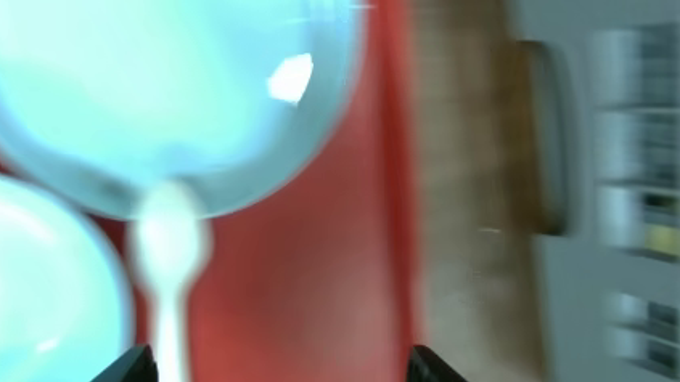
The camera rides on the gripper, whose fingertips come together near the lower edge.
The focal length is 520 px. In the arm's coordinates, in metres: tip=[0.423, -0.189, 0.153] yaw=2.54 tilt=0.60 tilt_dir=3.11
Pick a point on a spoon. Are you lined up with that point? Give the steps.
Spoon: at (167, 231)
Where the gripper would land, going straight down: (109, 221)
Offset right in the image ≈ 0.019 m
Offset up in the image ≈ -0.004 m
Image right, in the arm's axes = (cos(yaw), sin(yaw)) = (cos(2.54), sin(2.54)) = (-0.824, 0.566)
Image up, in the arm's axes = (-sin(yaw), cos(yaw)) = (-0.566, -0.824)
Move = offset right × image right + offset up × image up = 0.019 × (-0.824, 0.566) + (-0.004) × (-0.566, -0.824) = (-0.013, 0.014) m
Goal = tip + move = (0.423, -0.189) + (-0.013, 0.014) = (0.410, -0.175) m
Length of the move = √((-0.013)² + 0.014²) = 0.019 m
Lined up (within 0.02 m)? 0.019 < 0.02, so yes
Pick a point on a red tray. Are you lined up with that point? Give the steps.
Red tray: at (304, 299)
Where the gripper would land, going straight down: (109, 221)
Offset right in the image ≈ 0.108 m
Offset up in the image ≈ -0.059 m
Image right, in the arm's axes = (cos(yaw), sin(yaw)) = (cos(2.54), sin(2.54)) = (-0.824, 0.566)
Image up, in the arm's axes = (-sin(yaw), cos(yaw)) = (-0.566, -0.824)
Move = offset right × image right + offset up × image up = 0.108 × (-0.824, 0.566) + (-0.059) × (-0.566, -0.824) = (-0.056, 0.110) m
Goal = tip + move = (0.423, -0.189) + (-0.056, 0.110) = (0.367, -0.079) m
Length of the move = √((-0.056)² + 0.110²) = 0.123 m
Lined up (within 0.02 m)? 0.123 ≥ 0.02, so no
